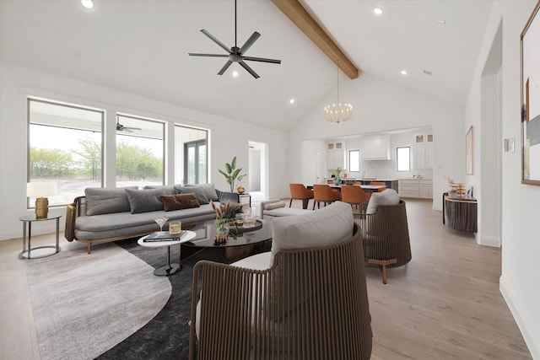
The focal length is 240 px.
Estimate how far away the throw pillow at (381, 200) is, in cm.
250.4
